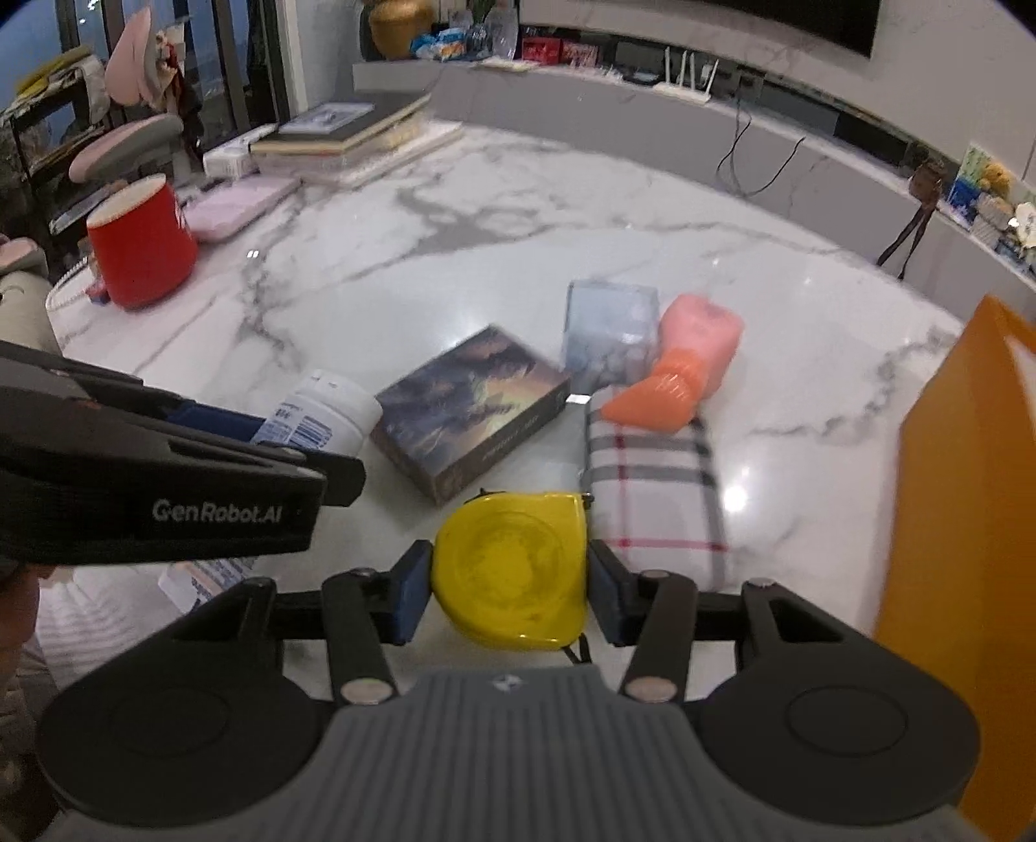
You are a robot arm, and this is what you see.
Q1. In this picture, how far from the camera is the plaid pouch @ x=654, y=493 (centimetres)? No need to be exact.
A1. 17 centimetres from the camera.

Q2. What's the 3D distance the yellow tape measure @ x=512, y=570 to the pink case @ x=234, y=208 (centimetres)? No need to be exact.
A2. About 41 centimetres.

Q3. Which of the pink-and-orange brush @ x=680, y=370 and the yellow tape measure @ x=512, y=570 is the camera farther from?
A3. The pink-and-orange brush.

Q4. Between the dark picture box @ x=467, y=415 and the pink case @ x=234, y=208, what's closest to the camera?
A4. That's the dark picture box.

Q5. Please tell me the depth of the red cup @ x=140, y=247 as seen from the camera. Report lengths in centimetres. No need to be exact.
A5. Depth: 24 centimetres.

